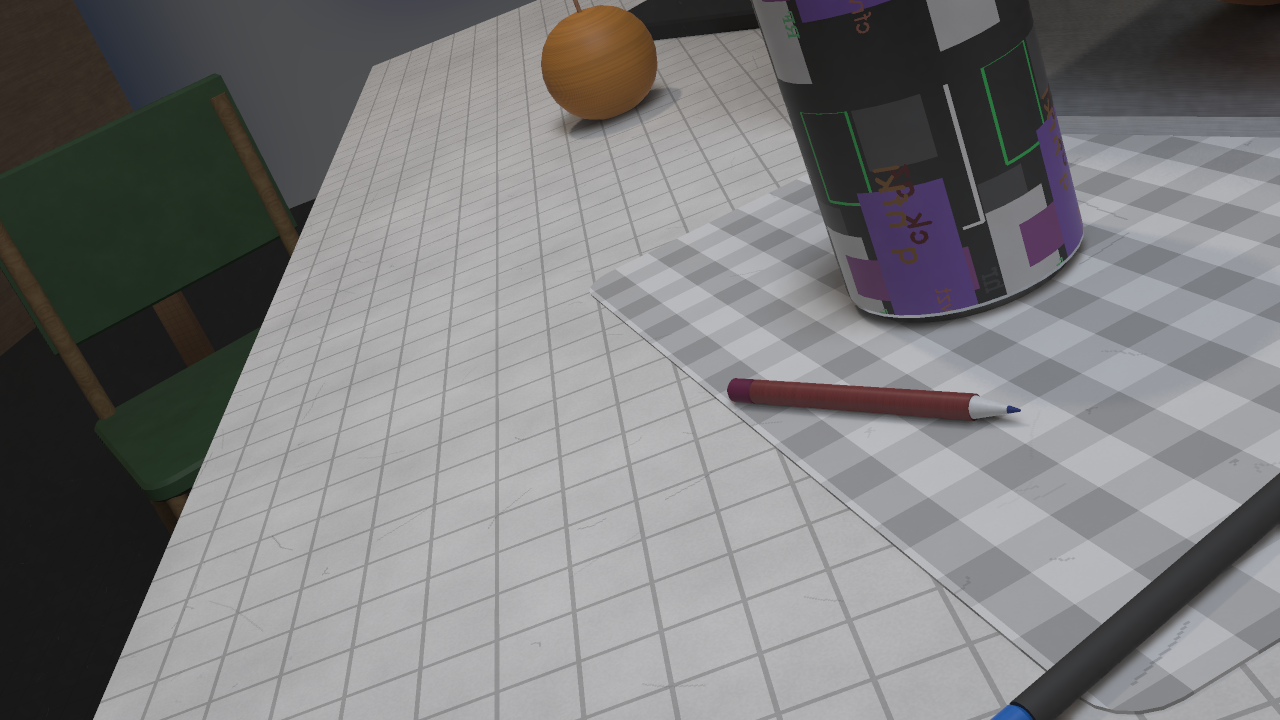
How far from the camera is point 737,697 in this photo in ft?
0.936

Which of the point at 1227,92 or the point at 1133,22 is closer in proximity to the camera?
the point at 1227,92

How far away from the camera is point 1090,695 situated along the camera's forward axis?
249 millimetres

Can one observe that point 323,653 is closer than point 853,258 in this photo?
Yes

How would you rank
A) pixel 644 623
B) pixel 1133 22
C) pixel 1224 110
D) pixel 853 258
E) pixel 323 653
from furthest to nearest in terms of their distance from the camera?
pixel 1133 22, pixel 1224 110, pixel 853 258, pixel 323 653, pixel 644 623

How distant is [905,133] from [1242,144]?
0.442ft

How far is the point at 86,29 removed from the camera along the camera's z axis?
5.428 m

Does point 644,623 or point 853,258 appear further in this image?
point 853,258

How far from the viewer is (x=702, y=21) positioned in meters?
0.836

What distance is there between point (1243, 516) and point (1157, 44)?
0.991 feet

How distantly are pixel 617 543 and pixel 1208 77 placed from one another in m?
0.275

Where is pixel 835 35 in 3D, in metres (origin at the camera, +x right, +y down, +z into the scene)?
(0.052, -0.087, 0.359)

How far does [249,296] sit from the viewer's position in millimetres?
4134

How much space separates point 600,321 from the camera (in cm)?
49.5

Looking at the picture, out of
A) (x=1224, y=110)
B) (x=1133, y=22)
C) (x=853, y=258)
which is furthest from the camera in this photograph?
(x=1133, y=22)

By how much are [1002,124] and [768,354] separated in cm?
10.0

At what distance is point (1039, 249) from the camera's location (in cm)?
38.5

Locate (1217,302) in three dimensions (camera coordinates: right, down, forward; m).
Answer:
(0.151, -0.015, 0.352)

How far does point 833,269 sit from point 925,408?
117 mm

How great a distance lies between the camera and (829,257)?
1.536ft

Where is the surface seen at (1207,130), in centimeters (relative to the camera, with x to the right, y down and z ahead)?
(18.6, -7.5, 44.2)

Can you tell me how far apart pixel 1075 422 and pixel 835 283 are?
133 millimetres

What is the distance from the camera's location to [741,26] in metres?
0.813
